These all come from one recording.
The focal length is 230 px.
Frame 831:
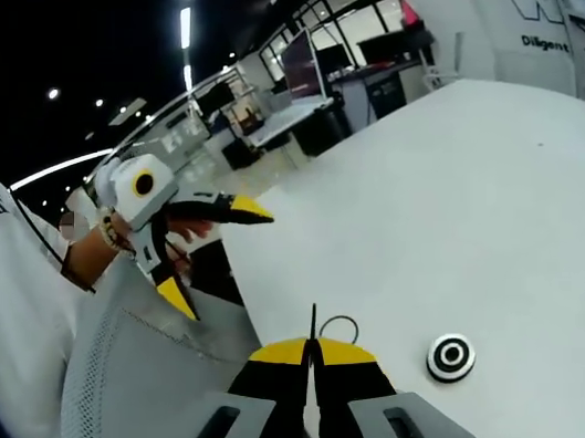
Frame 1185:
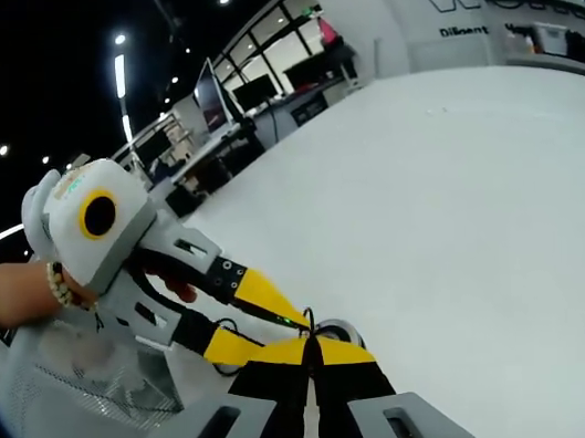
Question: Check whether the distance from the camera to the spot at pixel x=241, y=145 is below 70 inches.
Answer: No

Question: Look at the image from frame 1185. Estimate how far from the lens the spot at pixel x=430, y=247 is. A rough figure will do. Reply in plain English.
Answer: I'd estimate 6 inches.

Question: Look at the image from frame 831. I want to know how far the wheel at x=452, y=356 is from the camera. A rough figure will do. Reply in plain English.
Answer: Estimated at 5 inches.

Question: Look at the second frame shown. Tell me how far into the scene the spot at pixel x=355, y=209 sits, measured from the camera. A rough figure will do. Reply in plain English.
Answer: Maybe 10 inches.

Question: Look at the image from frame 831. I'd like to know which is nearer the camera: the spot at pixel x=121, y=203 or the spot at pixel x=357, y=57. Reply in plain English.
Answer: Closer: the spot at pixel x=121, y=203

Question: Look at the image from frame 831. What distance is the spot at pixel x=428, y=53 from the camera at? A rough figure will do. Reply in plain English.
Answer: That's 63 inches.

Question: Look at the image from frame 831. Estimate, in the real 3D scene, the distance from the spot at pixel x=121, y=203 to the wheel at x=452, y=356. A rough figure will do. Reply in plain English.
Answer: 13 inches or so.

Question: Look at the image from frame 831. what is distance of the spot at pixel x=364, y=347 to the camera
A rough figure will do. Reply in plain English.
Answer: Around 8 inches.

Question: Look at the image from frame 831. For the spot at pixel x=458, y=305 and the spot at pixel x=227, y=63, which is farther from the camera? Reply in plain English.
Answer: I think the spot at pixel x=227, y=63.

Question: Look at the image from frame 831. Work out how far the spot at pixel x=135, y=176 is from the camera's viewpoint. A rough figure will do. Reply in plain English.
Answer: The camera is 8 inches from the spot at pixel x=135, y=176.

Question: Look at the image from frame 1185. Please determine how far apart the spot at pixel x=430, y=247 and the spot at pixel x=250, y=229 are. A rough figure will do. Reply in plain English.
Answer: Just about 10 inches.

